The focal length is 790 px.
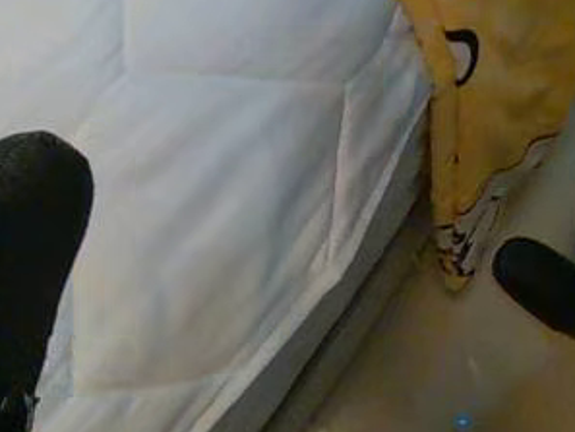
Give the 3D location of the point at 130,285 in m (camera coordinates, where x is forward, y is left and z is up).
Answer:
(0.299, 0.059, -0.026)

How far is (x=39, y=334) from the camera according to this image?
8.7 cm

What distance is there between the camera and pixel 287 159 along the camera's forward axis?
0.32m

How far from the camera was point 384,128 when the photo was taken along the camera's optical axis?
353 millimetres

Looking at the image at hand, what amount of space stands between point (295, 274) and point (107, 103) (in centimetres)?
10.8

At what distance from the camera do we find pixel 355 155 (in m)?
0.34

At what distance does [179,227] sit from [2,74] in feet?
0.29

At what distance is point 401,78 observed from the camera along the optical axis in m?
0.35

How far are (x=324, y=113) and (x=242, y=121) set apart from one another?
3.8 cm

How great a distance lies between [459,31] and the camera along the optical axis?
36.9 centimetres

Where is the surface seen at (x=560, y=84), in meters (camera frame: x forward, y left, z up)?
(0.483, -0.167, 0.080)

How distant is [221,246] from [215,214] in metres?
0.01

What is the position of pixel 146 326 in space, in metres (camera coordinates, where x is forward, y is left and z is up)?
(0.304, 0.053, -0.041)

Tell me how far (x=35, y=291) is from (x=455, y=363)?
0.79m

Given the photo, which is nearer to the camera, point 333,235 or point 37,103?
point 37,103

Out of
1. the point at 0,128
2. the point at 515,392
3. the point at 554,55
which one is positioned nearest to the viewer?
the point at 0,128

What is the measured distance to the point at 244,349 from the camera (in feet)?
1.11

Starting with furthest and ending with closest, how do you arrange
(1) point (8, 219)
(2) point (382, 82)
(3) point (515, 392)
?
(3) point (515, 392)
(2) point (382, 82)
(1) point (8, 219)

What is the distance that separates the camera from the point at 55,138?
9.8cm

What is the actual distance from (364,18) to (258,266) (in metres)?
0.11

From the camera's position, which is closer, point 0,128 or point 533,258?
point 0,128

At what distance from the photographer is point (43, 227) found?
0.286 feet

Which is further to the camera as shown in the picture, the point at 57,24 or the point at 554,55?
the point at 554,55
